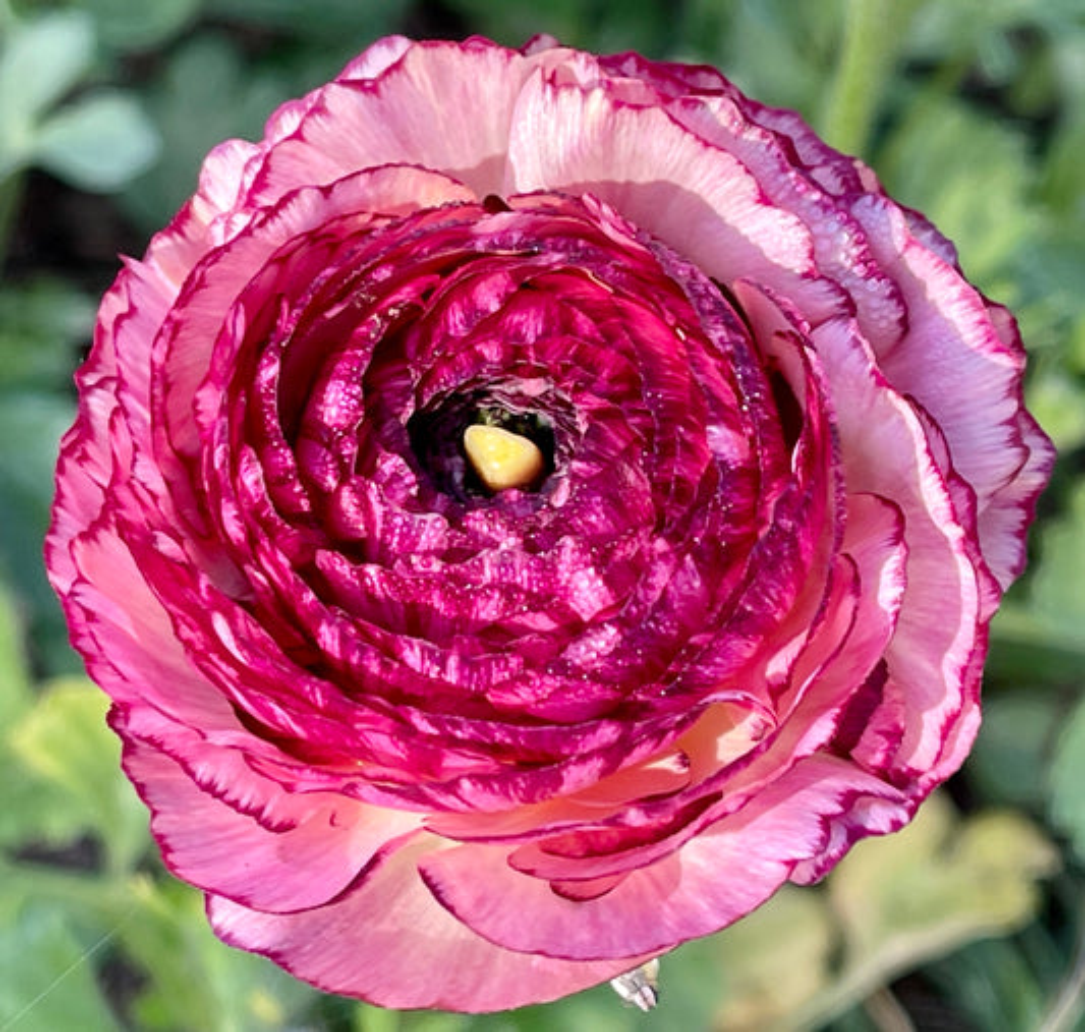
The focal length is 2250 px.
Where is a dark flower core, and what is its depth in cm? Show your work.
Position in the image: (477, 412)
Endpoints: (412, 450), (570, 414)
Size in the image = √((570 - 412)² + (450 - 414)²) = 162 px
Actual size ≈ 1.5 cm
Distance = focal length · actual size / size in the image = 2250 · 1.5 / 162 = 20.8 cm
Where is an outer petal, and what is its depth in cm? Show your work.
Position in the image: (664, 884)
Endpoints: (469, 925), (900, 811)
Size in the image = √((900 - 469)² + (925 - 811)²) = 446 px
Actual size ≈ 3.9 cm
Distance = focal length · actual size / size in the image = 2250 · 3.9 / 446 = 19.7 cm
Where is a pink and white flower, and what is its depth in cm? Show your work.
Position in the image: (568, 601)
Endpoints: (153, 821), (919, 218)
Size in the image = √((919 - 153)² + (821 - 218)²) = 975 px
Actual size ≈ 8.7 cm
Distance = focal length · actual size / size in the image = 2250 · 8.7 / 975 = 20.1 cm
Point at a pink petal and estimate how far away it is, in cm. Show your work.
Position in the image: (404, 947)
Endpoints: (208, 910), (644, 959)
Size in the image = √((644 - 208)² + (959 - 910)²) = 439 px
Actual size ≈ 3.9 cm
Distance = focal length · actual size / size in the image = 2250 · 3.9 / 439 = 20.0 cm
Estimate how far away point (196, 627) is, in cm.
19.3
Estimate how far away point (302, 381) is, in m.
0.208
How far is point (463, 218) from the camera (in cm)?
20.4
